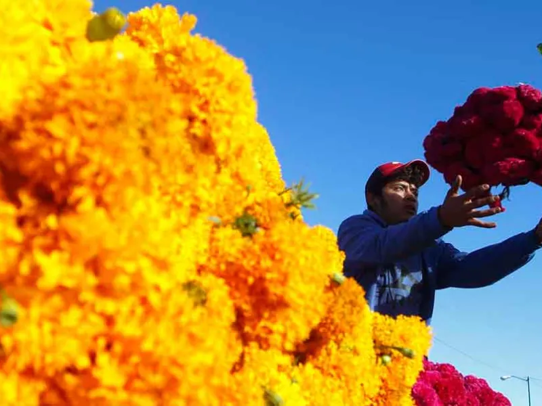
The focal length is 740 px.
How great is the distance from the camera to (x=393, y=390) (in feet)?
7.77

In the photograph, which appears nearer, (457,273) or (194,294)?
(194,294)

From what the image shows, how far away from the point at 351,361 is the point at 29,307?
3.47ft

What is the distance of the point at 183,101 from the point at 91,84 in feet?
0.78

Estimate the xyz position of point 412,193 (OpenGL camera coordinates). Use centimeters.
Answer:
(68, 5, -353)

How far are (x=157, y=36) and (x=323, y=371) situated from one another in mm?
933

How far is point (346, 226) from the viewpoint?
312 cm

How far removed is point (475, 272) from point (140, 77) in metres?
2.45

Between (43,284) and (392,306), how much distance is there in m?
2.26

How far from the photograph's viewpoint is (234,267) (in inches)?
57.3

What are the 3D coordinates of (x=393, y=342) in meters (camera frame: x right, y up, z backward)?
(0.40, -0.46, -2.40)

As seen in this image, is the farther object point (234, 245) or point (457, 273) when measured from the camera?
point (457, 273)

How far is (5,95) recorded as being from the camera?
113cm

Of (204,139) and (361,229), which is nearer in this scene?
(204,139)

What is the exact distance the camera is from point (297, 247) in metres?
1.47

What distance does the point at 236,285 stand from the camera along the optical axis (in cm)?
147

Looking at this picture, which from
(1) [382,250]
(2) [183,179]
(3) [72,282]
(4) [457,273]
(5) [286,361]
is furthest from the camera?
(4) [457,273]

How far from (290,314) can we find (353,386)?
1.95ft

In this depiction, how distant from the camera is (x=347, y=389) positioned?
77.0 inches

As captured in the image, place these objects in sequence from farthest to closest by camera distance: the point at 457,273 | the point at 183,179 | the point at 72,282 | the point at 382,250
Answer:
the point at 457,273 → the point at 382,250 → the point at 183,179 → the point at 72,282

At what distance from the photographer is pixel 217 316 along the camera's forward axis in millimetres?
1355

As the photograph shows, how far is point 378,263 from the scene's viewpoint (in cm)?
290

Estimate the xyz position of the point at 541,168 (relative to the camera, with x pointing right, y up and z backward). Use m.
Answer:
(0.97, 0.13, -2.62)
